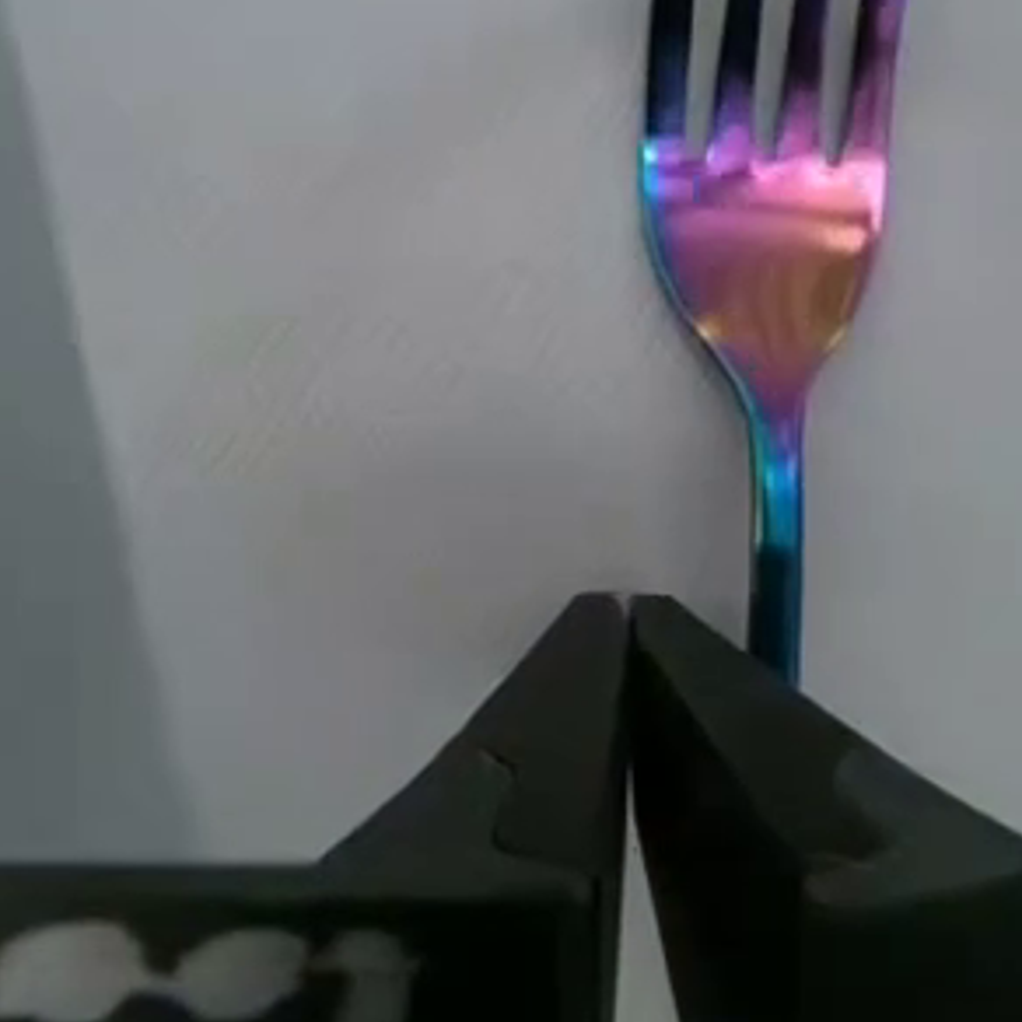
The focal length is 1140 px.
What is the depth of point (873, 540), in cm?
12.1
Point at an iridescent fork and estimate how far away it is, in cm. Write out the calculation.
Position in the image: (761, 208)
Opposite edges: (644, 223), (874, 248)
Apparent size = √((874 − 644)² + (248 − 223)²) = 231 px
Real size ≈ 2.3 cm
Depth = focal length × real size / apparent size = 1140 × 2.3 / 231 = 11.4 cm
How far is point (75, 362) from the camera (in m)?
0.112
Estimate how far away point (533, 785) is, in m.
0.068
